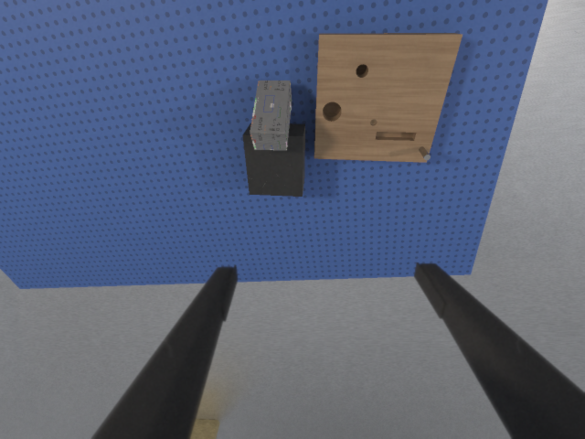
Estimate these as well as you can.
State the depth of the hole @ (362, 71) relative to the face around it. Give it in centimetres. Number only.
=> 2.0
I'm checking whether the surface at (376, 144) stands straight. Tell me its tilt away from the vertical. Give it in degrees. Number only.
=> 89
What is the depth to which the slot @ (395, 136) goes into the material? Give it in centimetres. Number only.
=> 1.1
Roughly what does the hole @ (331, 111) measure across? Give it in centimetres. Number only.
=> 2.4
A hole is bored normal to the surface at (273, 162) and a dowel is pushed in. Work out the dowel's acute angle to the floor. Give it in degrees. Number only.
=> 90
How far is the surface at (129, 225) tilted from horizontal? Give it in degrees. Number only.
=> 0
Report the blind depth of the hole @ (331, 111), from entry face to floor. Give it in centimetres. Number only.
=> 2.0
